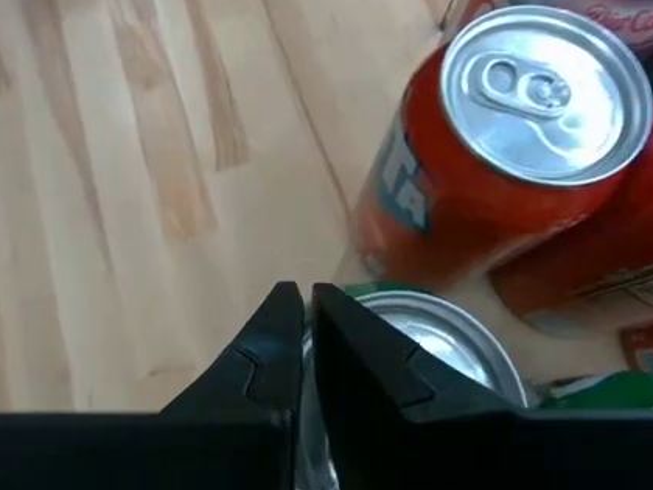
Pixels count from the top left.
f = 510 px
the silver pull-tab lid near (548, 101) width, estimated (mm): 53
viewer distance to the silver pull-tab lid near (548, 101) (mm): 132
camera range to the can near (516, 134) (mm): 130
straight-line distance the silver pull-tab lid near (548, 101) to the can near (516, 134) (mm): 13
